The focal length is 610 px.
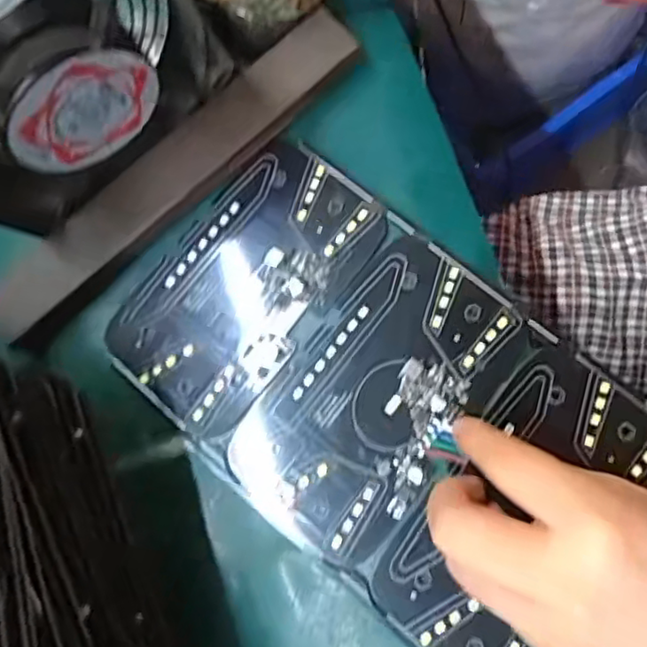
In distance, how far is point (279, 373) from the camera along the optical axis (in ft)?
0.930

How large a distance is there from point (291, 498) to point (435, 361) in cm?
8.5

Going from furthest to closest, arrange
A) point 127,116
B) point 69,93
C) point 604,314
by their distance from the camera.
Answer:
point 604,314 > point 127,116 > point 69,93

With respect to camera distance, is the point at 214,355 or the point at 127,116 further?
the point at 214,355

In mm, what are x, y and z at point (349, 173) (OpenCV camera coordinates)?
(12, -71, 282)

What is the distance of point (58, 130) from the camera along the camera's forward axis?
0.243 m

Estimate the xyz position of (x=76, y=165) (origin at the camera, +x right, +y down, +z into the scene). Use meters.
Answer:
(-0.103, -0.068, 0.265)

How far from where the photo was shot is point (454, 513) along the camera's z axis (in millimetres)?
215

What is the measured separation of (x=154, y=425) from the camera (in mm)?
291

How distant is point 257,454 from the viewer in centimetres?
28.4

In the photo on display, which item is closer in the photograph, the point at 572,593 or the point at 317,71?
the point at 572,593

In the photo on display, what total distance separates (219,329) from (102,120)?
10.2cm

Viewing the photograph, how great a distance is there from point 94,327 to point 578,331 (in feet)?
0.863

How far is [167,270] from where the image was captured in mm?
297

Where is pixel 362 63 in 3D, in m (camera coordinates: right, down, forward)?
(0.019, -0.129, 0.287)

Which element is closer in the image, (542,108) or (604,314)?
(604,314)

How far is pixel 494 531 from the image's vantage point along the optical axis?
0.207m

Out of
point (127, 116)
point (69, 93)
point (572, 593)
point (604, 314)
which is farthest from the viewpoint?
point (604, 314)

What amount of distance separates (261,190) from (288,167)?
0.056 ft

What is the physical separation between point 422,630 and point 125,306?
188mm

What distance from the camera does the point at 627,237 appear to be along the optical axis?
0.354 metres

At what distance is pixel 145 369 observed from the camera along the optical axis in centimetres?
29.5
